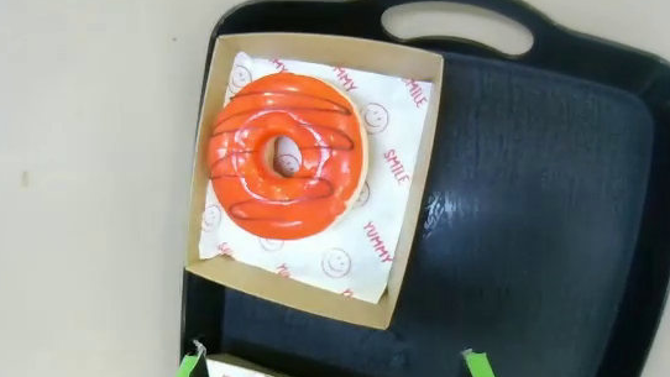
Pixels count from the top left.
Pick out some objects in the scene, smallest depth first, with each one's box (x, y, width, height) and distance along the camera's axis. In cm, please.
1. cardboard box: [187, 33, 257, 296], 22.3 cm
2. orange donut: [208, 73, 159, 167], 22.6 cm
3. printed white paper: [199, 52, 234, 251], 25.2 cm

